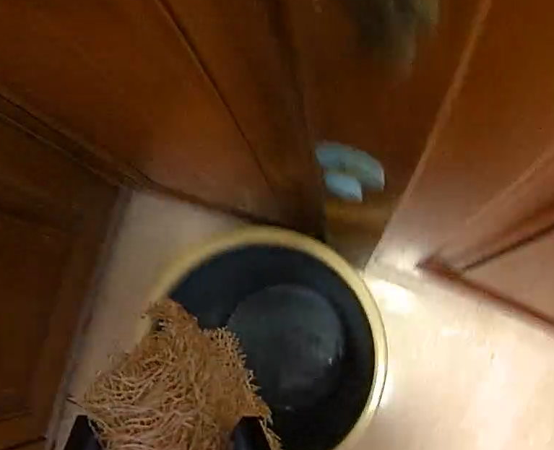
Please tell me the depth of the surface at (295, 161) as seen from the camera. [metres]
About 0.267 metres.
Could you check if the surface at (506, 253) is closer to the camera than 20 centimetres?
No.
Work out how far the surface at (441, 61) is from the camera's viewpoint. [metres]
About 0.121 metres.
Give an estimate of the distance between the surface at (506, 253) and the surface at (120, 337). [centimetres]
About 51.5 centimetres.
